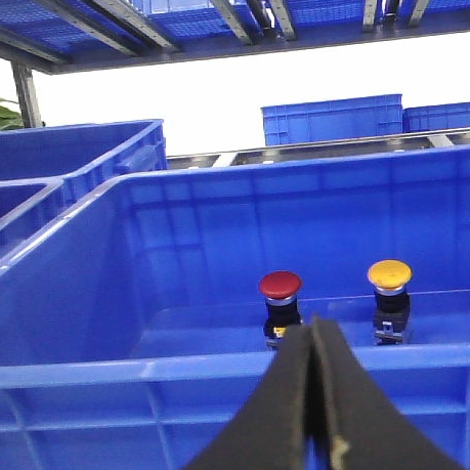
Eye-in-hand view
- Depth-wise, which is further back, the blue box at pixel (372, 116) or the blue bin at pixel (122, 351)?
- The blue box lies farther out.
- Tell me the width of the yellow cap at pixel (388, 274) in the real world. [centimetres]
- Looks like 4 centimetres.
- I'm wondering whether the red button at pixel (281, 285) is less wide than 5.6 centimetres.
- Yes
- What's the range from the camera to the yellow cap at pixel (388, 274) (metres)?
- Maybe 0.45 metres.
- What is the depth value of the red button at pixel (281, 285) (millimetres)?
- It's 458 millimetres away.
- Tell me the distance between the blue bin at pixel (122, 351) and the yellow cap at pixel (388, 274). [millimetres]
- roughly 265 millimetres
